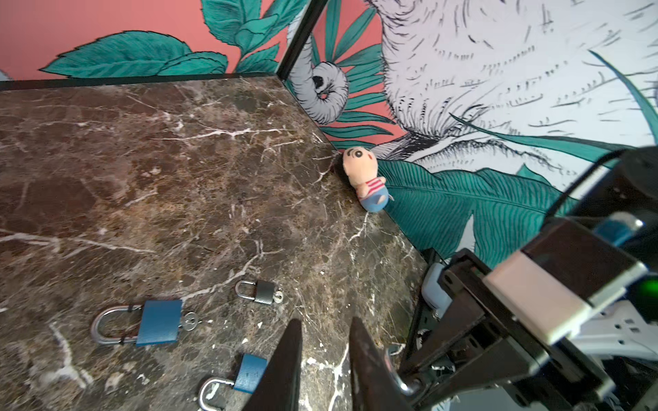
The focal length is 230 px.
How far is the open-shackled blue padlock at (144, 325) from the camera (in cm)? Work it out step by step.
Physical span ≈ 4.4 cm
Edge pixels: (142, 305), (146, 344)
Span in pixels = sqrt((146 - 142)^2 + (344 - 305)^2) = 39 px
Depth = focal length * physical span / span in pixels = 230 * 4.4 / 39 = 25.9 cm
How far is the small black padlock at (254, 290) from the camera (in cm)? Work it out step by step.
Physical span ≈ 7.6 cm
Edge pixels: (235, 286), (282, 296)
Span in pixels = sqrt((282 - 235)^2 + (296 - 286)^2) = 48 px
Depth = focal length * physical span / span in pixels = 230 * 7.6 / 48 = 36.4 cm
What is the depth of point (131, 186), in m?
0.336
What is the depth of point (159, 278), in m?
0.303
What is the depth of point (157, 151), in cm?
38.4
